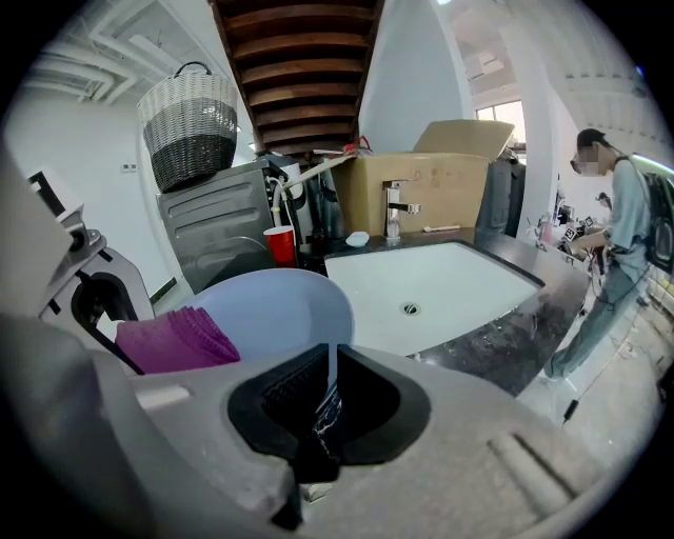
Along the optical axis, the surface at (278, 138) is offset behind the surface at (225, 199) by 116.8cm.
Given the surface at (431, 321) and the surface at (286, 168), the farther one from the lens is the surface at (286, 168).
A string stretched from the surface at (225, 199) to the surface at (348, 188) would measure 45.2cm.
